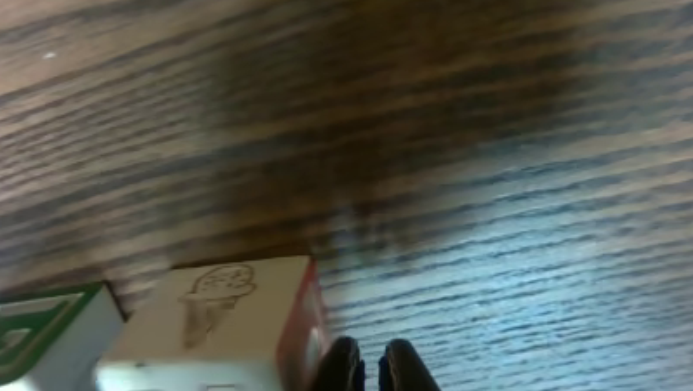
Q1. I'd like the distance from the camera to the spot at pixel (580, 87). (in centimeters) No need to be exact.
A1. 9 centimetres.

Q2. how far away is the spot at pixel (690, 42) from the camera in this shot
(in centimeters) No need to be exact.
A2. 9 centimetres.

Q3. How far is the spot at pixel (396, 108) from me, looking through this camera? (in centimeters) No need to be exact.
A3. 10 centimetres.

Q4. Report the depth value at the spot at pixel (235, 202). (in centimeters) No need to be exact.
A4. 11 centimetres.

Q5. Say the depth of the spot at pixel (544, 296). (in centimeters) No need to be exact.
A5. 11 centimetres.

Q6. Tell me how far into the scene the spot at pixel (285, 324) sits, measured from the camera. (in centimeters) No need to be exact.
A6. 9 centimetres.

